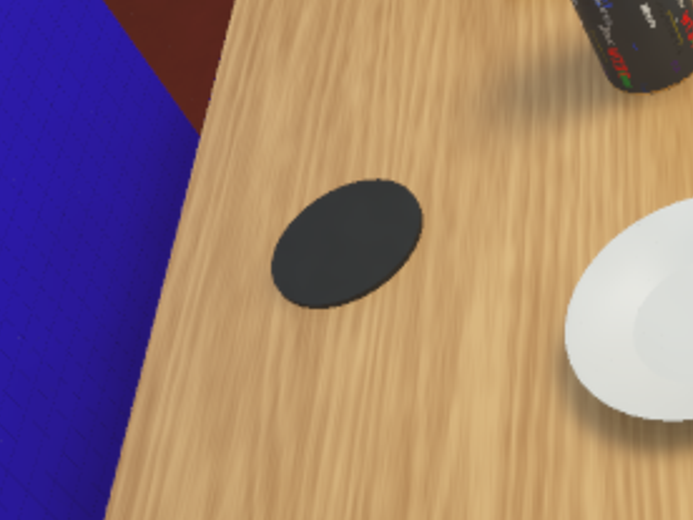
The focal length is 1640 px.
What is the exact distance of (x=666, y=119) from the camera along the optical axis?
944 millimetres

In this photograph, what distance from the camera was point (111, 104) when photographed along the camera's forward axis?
1.383 m

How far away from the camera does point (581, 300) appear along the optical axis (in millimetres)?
856

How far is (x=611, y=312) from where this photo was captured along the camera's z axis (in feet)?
2.791

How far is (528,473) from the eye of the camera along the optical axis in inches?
32.30
